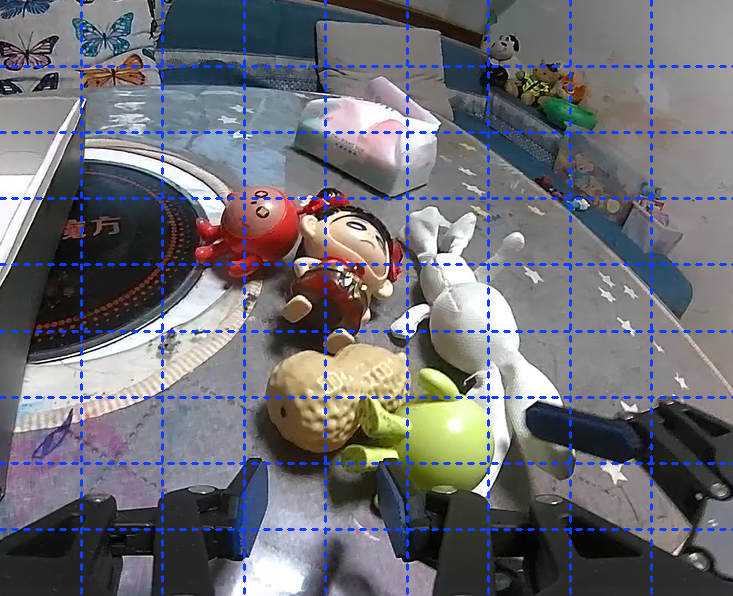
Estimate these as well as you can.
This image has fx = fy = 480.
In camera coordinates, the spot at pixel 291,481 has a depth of twenty centimetres.
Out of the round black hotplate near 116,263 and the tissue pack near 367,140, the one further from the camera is the tissue pack.
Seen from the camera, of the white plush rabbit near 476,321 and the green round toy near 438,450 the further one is the white plush rabbit.
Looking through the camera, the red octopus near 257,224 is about twenty-eight centimetres away.
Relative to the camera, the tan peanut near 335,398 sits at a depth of nineteen centimetres.
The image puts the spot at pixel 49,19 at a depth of one hundred twelve centimetres.
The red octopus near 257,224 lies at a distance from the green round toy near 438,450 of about seventeen centimetres.
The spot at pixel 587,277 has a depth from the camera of forty-eight centimetres.
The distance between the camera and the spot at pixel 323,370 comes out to twenty centimetres.
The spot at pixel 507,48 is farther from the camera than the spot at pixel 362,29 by forty-six centimetres.
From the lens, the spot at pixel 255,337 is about twenty-six centimetres away.
